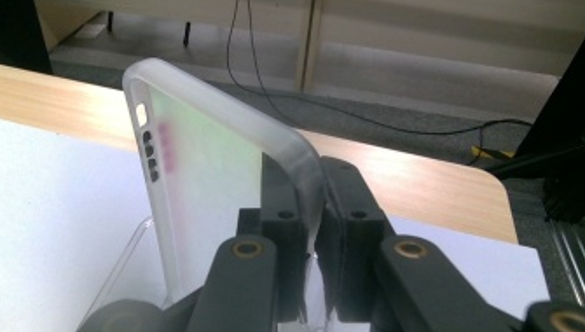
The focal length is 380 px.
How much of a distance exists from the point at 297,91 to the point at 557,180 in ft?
3.207

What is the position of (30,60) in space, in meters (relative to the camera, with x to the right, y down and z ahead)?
(-0.899, -0.363, 1.245)

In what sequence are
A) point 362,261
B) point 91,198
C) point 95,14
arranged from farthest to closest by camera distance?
point 95,14 > point 91,198 > point 362,261

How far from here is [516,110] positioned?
165.2 cm

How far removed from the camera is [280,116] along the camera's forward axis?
4.963 feet

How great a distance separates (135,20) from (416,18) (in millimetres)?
1446

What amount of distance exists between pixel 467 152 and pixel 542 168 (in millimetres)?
320

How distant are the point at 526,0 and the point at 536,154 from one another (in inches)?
18.62

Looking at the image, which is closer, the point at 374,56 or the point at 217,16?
the point at 217,16

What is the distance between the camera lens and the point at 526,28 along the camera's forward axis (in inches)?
49.07

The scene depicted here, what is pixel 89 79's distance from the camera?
1579 millimetres

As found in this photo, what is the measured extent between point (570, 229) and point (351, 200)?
1451mm

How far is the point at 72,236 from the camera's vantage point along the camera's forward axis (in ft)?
0.835

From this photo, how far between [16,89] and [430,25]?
1236 millimetres

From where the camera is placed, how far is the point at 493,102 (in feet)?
5.505

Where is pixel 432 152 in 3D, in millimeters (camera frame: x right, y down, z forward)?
(519, -49, 1446)

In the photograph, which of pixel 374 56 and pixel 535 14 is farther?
pixel 374 56

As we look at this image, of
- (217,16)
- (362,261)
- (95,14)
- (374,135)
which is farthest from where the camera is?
(95,14)

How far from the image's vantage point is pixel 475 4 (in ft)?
4.003

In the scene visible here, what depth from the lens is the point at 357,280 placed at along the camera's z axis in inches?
3.05

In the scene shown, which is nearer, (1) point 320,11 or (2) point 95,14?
(1) point 320,11

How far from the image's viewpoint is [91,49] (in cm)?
174.2

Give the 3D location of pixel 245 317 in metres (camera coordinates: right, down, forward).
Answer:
(-0.007, 0.021, 0.052)
